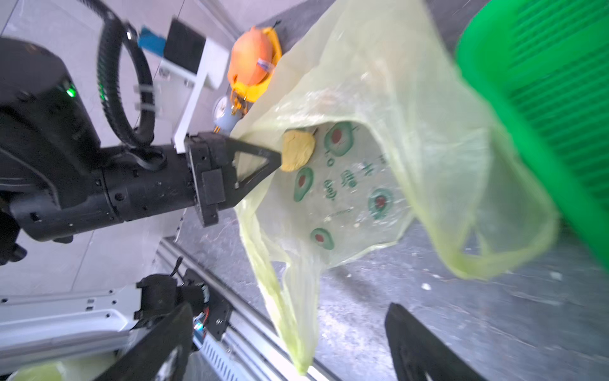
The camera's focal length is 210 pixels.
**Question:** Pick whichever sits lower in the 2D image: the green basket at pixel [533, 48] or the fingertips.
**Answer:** The fingertips.

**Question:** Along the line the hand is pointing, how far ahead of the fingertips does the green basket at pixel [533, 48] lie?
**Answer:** Roughly 0.214 metres.

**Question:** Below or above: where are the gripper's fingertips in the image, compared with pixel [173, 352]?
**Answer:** Above.

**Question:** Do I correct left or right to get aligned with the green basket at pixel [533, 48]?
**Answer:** Right.

